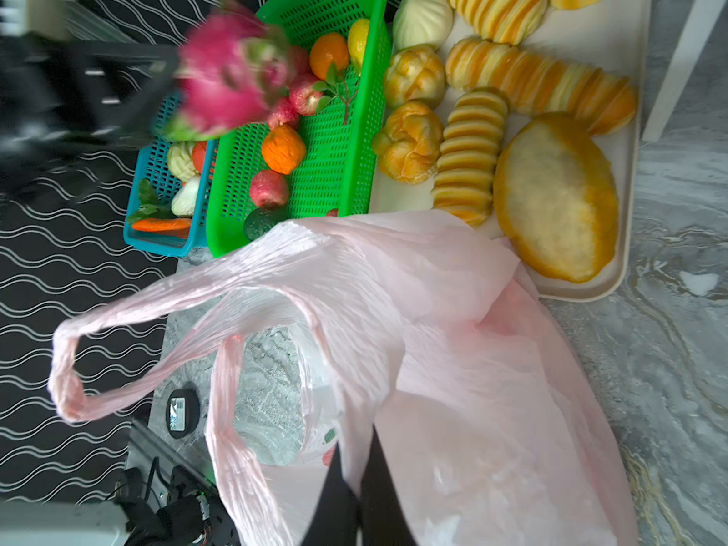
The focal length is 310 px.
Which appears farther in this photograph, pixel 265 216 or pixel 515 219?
pixel 265 216

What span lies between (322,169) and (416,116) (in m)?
0.175

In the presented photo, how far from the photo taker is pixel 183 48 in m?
0.243

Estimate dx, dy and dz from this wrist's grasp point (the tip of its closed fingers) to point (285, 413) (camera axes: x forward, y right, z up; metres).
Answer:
(0.369, -0.116, -0.151)

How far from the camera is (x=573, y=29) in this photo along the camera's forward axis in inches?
12.30

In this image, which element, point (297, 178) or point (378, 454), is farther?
point (297, 178)

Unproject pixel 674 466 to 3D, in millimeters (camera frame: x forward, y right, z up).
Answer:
(250, 244, -142)

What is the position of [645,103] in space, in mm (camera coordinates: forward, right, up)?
(278, 255, 144)

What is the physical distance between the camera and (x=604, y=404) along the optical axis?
27.5 centimetres

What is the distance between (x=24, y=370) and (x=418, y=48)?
0.816m

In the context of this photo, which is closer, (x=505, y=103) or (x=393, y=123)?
(x=505, y=103)

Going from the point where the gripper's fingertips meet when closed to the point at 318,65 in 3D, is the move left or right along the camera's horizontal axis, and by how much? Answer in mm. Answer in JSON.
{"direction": "left", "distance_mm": 64}

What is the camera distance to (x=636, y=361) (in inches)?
10.52

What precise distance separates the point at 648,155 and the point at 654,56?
3.41 inches

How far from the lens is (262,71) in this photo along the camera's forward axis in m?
0.255

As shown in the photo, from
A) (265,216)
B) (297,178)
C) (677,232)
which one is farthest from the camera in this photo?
(297,178)

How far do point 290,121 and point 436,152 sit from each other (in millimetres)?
257

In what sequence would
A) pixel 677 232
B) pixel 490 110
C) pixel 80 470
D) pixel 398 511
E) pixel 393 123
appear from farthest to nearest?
pixel 80 470
pixel 393 123
pixel 490 110
pixel 677 232
pixel 398 511

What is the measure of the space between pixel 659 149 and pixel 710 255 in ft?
0.305

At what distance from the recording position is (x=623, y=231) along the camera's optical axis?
10.72 inches

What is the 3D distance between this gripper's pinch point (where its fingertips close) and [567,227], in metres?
0.248

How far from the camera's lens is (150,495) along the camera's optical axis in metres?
0.617

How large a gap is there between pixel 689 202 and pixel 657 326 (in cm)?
10.0

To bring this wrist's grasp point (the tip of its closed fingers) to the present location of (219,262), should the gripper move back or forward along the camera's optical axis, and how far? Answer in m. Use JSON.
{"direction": "forward", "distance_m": 0.039}

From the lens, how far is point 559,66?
29.1 cm

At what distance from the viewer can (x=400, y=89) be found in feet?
1.208

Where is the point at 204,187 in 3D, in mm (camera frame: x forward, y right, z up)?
(478, -256, 129)
